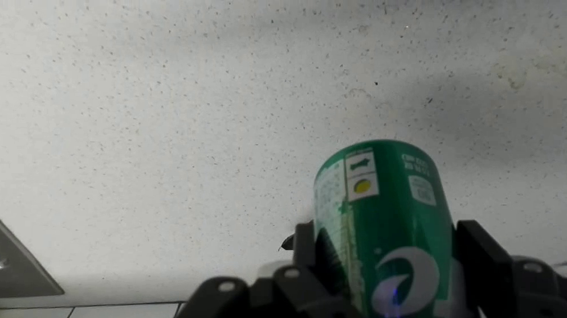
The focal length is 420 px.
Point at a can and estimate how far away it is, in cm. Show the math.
Location: (398, 227)
Endpoints: (325, 250), (452, 232)
Apparent span = √((452 − 325)² + (250 − 232)²) = 128 px
Actual span ≈ 4.6 cm
Distance from the camera = focal length × actual span / apparent span = 420 × 4.6 / 128 = 15.1 cm
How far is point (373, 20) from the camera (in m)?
0.363
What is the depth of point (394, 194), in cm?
14.8
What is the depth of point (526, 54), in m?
0.370
